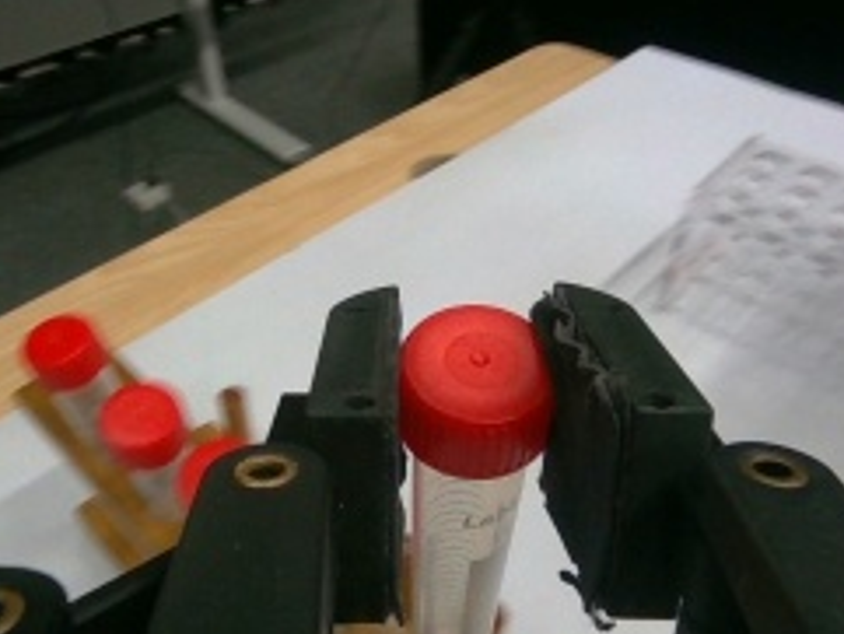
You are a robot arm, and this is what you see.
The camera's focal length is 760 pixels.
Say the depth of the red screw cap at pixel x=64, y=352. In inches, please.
about 8.1 in

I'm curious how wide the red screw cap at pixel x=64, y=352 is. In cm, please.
about 1.9 cm

